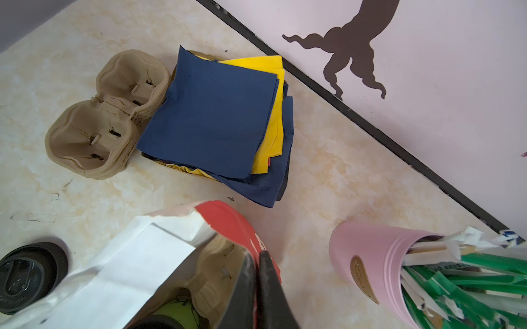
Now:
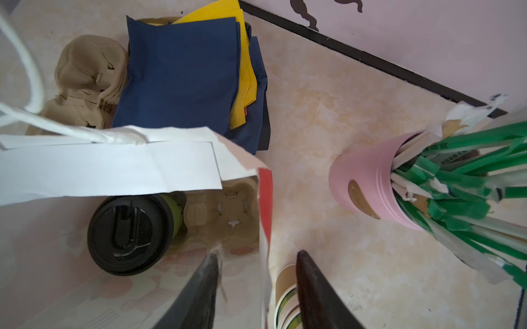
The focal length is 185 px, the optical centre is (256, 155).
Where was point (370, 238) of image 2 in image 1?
[359, 314]
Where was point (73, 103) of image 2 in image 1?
[107, 109]
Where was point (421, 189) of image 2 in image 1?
[437, 305]
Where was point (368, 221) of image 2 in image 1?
[361, 296]
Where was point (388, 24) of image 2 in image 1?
[404, 115]
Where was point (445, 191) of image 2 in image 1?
[461, 316]
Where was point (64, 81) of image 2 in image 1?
[104, 85]
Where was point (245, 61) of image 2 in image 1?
[276, 114]
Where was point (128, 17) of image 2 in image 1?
[180, 46]
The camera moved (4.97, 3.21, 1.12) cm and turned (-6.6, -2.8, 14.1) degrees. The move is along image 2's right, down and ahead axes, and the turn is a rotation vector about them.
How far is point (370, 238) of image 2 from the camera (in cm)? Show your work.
Same point in image 1: (359, 314)
Lens distortion: small, but non-square pixels can throw off triangulation
Depth by eye ≈ 33.1 cm
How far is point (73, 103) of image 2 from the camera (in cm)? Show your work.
Same point in image 1: (107, 109)
Lens distortion: small
With the camera's turn undone = (107, 109) rotated by (6.6, 2.8, -14.1) degrees = (109, 125)
Parallax in x = 109 - 73 = 36 px
Pixels from centre = 109 - 256 = -147 px
Depth = (focal length × move right - pixels from centre × move ahead) / parallax = (185 × 4.97 - (-147) × 1.12) / 36 = (919.45 - (-164.64)) / 36 = 1084.09 / 36 = 30.1 cm
